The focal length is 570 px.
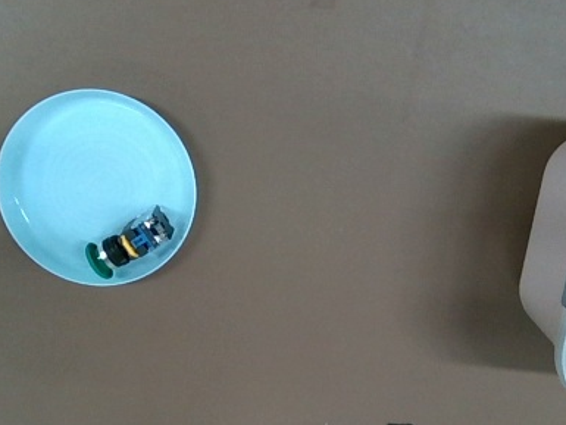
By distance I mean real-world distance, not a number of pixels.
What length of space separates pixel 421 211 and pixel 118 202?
0.958 feet

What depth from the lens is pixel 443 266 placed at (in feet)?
1.877

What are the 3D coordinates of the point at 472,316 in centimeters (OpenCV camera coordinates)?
(19.3, 10.6, 58.6)

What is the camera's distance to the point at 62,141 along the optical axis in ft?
1.722

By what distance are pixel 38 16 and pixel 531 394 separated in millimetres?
617

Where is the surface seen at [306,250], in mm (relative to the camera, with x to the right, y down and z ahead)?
(23, 38, 562)

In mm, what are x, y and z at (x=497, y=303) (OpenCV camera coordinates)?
(217, 93, 584)

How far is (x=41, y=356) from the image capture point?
575mm

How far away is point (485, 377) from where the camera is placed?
0.603m

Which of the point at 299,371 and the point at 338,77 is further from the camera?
the point at 299,371

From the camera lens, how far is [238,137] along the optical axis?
53.4cm

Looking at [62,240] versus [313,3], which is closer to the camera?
[313,3]

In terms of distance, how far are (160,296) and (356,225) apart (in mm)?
206

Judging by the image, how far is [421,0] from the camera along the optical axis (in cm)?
51.4

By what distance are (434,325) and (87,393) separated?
368 mm

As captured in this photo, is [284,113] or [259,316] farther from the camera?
[259,316]

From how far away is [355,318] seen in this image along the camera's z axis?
58.1cm

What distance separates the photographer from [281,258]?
1.844ft

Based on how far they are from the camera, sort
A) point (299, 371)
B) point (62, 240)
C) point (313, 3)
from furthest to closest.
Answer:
point (299, 371) → point (62, 240) → point (313, 3)

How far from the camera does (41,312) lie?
564mm

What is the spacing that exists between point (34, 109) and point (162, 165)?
12.4 centimetres

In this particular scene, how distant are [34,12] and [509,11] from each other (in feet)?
1.394

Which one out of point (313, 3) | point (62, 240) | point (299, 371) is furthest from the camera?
point (299, 371)
